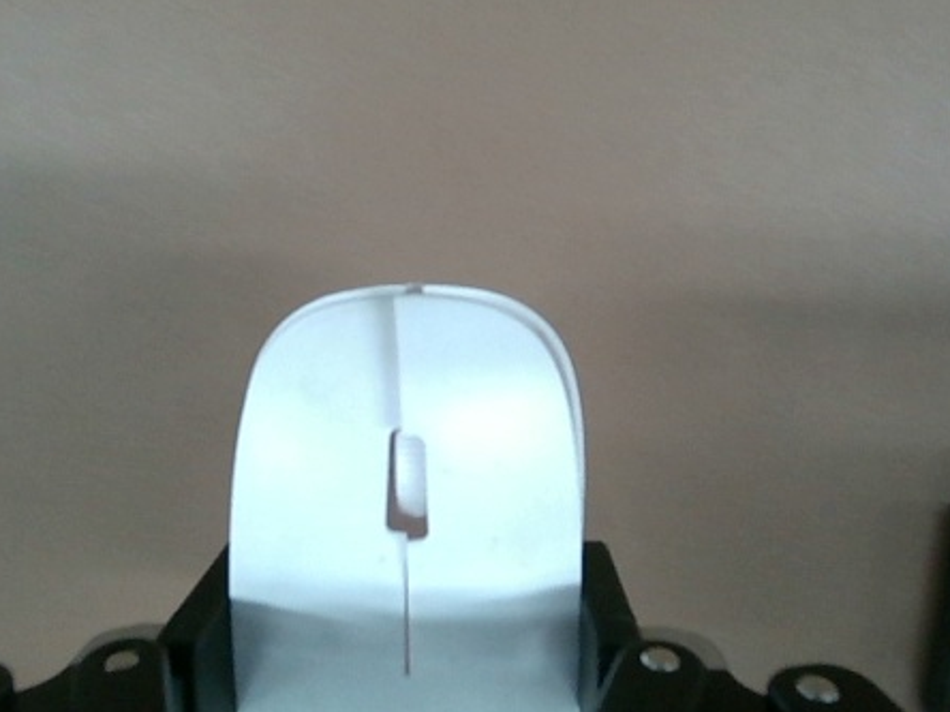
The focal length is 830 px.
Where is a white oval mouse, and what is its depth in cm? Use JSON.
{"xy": [409, 467], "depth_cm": 12.6}
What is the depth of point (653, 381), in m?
0.279
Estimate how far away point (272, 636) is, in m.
0.129
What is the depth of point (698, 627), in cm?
29.1
